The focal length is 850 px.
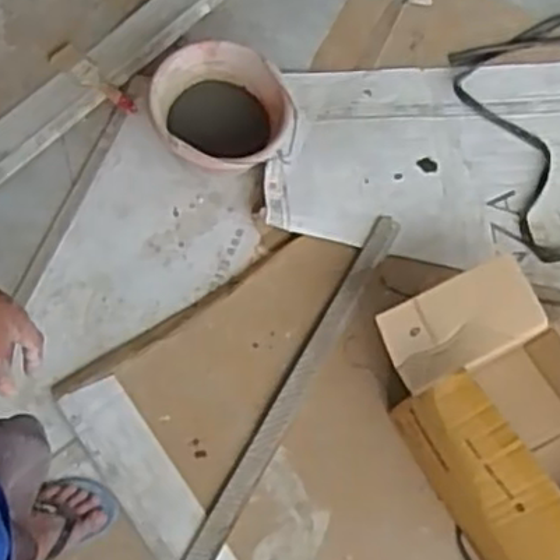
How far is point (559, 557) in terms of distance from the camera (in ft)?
4.070

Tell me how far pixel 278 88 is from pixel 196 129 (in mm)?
183

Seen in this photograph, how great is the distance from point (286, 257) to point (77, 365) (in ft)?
1.359

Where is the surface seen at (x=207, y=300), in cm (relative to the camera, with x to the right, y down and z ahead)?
(-12.9, 3.6, 149.2)

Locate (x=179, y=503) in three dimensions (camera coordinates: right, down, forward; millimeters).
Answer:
(-163, 358, 1373)

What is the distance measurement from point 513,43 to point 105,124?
2.756ft

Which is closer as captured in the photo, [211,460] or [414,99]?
[211,460]

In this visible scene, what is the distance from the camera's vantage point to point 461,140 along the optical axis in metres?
1.658

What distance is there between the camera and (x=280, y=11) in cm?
170.0

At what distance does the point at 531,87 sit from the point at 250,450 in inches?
35.69

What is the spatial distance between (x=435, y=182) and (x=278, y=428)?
1.797 ft

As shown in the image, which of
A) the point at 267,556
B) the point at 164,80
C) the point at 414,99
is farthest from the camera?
the point at 414,99

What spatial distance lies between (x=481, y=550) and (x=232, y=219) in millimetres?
688

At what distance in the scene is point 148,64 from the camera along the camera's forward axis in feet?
5.299

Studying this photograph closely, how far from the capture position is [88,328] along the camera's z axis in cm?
145.9

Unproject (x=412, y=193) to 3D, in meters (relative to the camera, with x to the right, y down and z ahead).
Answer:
(0.245, -0.162, 1.602)

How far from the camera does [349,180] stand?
1588 mm

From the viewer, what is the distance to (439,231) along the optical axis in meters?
1.577

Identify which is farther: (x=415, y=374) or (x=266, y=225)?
(x=266, y=225)

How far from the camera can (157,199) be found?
156.1 cm

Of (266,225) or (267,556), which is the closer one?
(267,556)

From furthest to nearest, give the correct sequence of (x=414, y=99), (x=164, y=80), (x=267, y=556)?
(x=414, y=99)
(x=164, y=80)
(x=267, y=556)

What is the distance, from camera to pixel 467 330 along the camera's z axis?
54.43 inches
